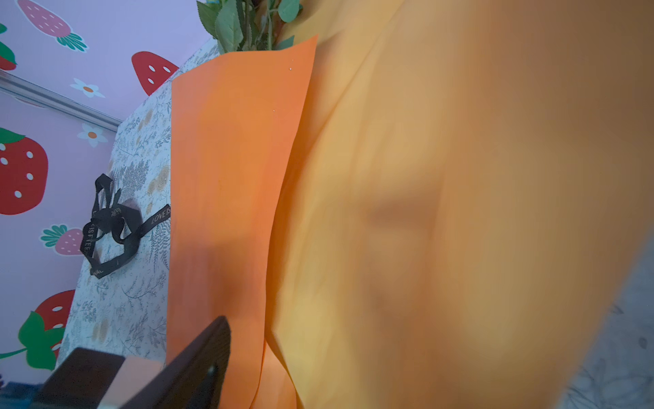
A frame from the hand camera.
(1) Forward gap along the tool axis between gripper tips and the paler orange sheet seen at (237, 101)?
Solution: About 7.1 in.
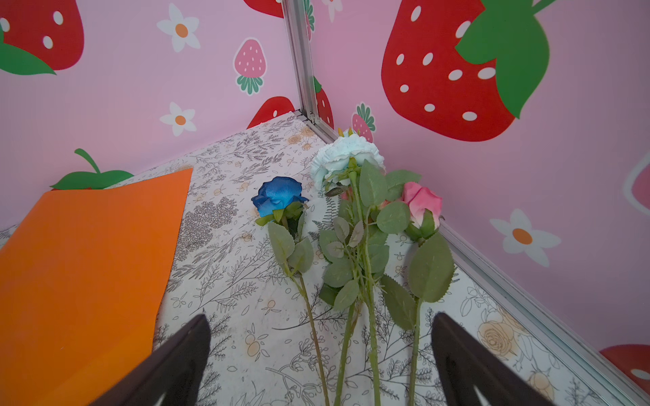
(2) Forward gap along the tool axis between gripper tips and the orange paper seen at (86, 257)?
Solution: About 7.8 in.
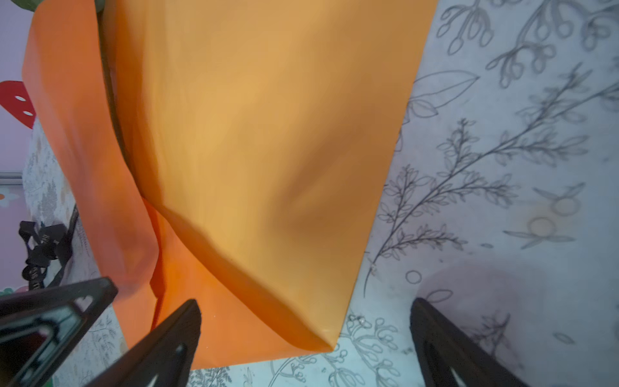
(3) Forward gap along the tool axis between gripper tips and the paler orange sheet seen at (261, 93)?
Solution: About 3.4 in.
